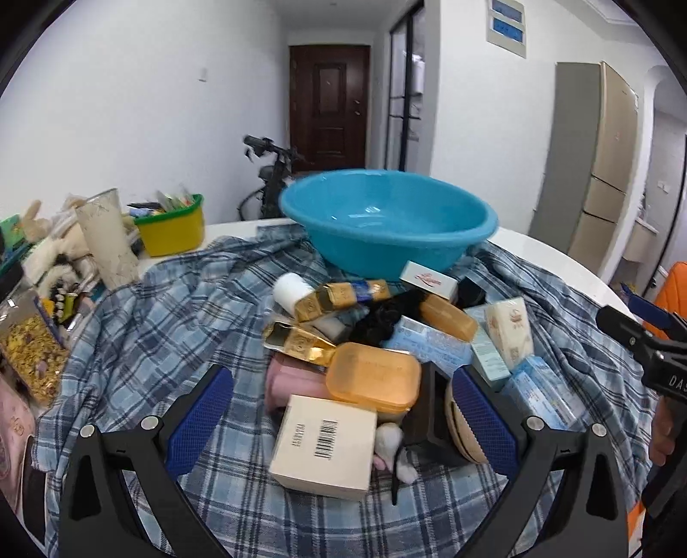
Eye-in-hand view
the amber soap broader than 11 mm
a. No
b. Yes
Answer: b.
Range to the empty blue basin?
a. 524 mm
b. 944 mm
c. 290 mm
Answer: a.
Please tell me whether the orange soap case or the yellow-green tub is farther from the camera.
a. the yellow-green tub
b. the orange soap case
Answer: a.
